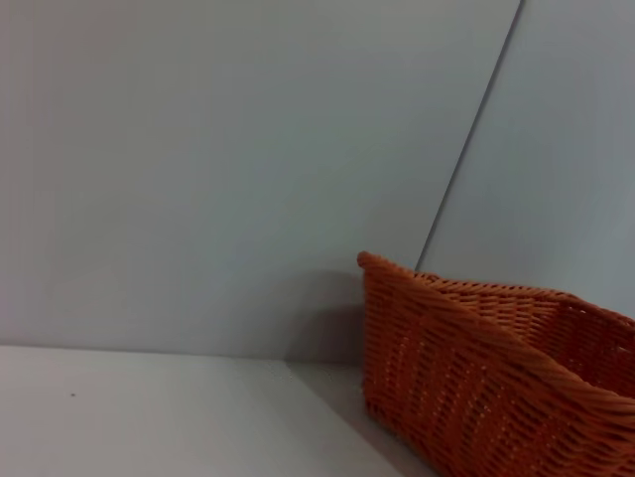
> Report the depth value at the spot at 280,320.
44.6 centimetres
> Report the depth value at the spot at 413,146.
44.4 centimetres
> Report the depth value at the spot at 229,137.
37.7 centimetres
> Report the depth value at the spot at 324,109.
40.0 centimetres
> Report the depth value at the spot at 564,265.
58.1 centimetres
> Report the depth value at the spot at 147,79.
34.3 centimetres
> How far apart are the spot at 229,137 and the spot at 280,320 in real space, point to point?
14.4 centimetres
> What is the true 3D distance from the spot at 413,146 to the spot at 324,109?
8.1 centimetres
